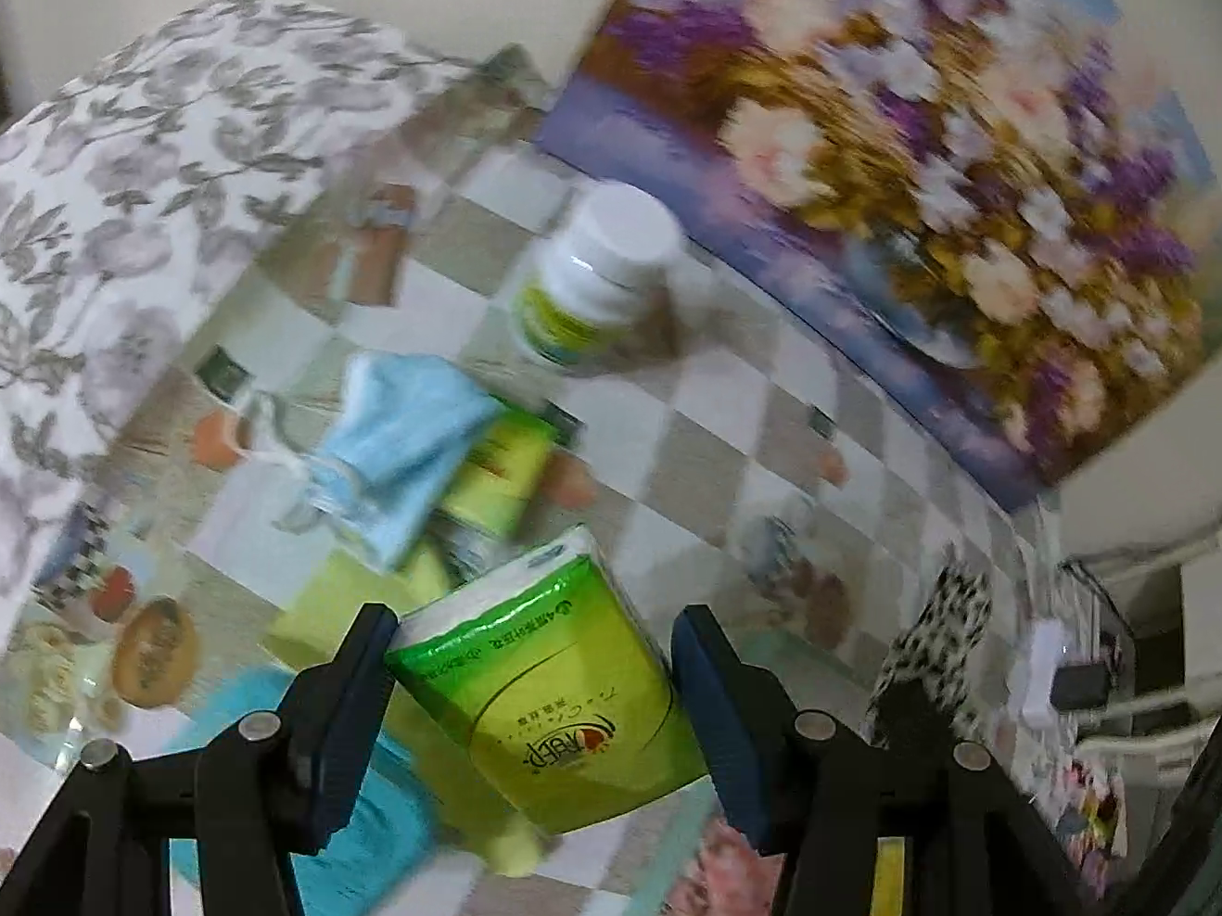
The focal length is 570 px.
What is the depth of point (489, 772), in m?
0.11
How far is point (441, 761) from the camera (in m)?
0.22
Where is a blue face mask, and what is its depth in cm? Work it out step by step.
Position in the image: (412, 421)
Opposite edges: (339, 419), (445, 487)
Size in the image = √((445 − 339)² + (487 − 419)²) = 126 px
Real size ≈ 5.5 cm
Depth = focal length × real size / size in the image = 570 × 5.5 / 126 = 24.9 cm
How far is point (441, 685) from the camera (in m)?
0.10
